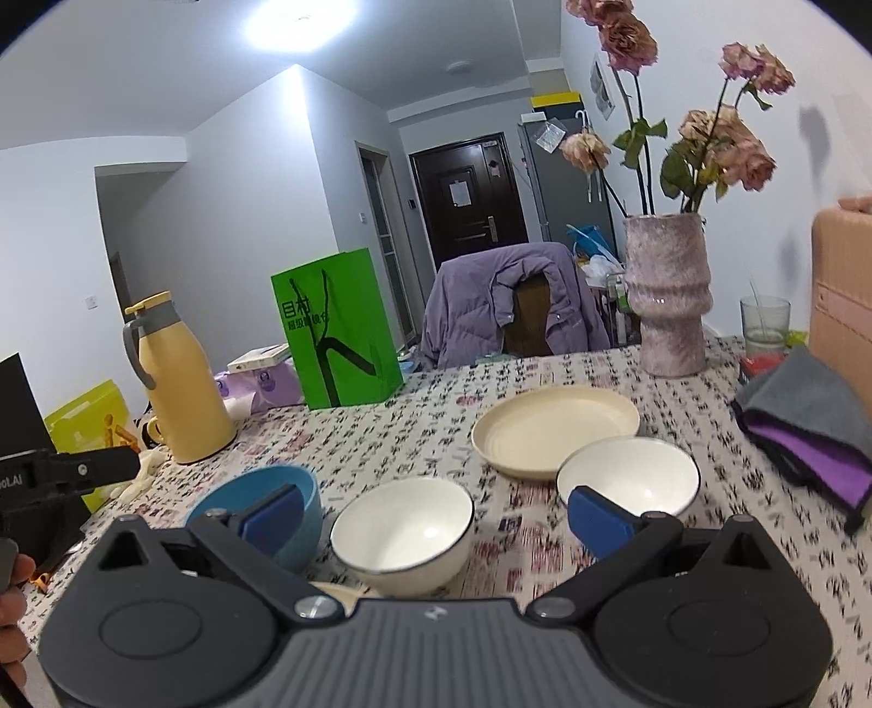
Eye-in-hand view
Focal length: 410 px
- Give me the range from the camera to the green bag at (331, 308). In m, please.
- 0.687 m
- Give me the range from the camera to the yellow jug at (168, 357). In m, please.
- 0.605 m
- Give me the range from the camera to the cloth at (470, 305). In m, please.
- 1.310 m
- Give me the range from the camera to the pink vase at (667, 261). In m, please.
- 0.475 m
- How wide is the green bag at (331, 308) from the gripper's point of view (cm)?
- 19.5 cm
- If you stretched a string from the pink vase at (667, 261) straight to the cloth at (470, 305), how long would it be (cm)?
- 86.7 cm
